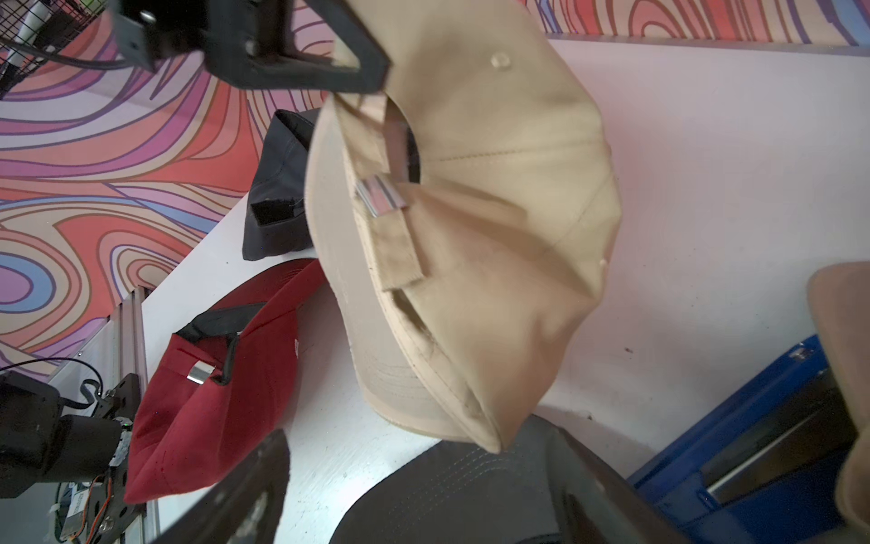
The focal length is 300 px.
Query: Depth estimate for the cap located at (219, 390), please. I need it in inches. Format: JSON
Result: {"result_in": 7.7}
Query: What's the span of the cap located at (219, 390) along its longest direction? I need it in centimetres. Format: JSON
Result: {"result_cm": 23.2}
